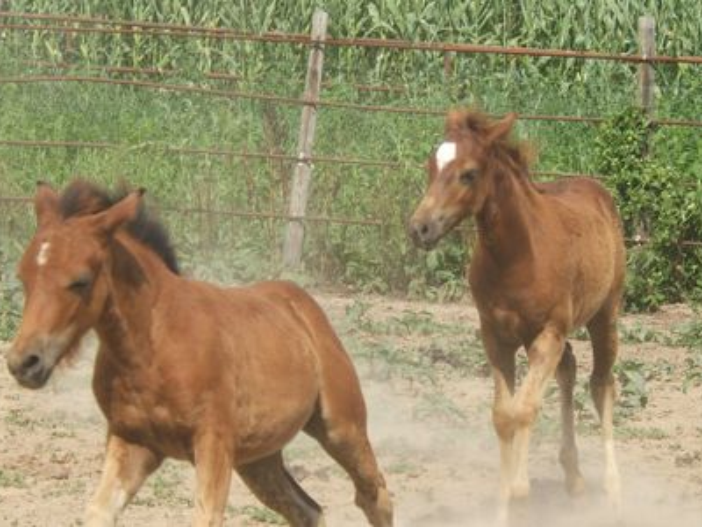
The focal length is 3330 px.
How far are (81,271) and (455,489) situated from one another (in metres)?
5.98

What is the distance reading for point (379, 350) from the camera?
67.0 ft

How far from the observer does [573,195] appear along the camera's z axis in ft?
56.8

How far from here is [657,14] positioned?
112 ft

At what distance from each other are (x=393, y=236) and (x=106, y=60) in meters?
10.2

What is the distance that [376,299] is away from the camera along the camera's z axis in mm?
25068

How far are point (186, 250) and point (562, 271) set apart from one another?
9622 mm

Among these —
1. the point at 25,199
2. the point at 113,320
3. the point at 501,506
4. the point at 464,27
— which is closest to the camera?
the point at 113,320

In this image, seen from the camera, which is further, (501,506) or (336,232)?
(336,232)

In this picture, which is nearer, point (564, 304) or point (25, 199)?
point (564, 304)

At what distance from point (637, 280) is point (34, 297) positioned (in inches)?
589

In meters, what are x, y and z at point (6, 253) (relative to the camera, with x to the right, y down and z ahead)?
(-2.63, -0.07, 25.39)

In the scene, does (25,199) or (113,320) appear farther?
(25,199)

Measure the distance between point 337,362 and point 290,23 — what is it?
2247 centimetres

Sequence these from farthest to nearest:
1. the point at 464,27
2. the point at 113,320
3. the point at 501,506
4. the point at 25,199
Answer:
the point at 464,27 → the point at 25,199 → the point at 501,506 → the point at 113,320

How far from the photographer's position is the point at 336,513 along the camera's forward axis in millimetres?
15286

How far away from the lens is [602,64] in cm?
3276

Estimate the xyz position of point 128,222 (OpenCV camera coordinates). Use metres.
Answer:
(-0.77, -0.14, 11.48)

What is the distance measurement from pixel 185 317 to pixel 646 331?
38.4 ft

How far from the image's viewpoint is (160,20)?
35.6 metres

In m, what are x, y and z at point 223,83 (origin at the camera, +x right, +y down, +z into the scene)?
(-1.21, -1.71, 31.70)

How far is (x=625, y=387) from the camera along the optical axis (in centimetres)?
1963

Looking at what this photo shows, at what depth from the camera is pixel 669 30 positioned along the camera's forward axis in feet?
112
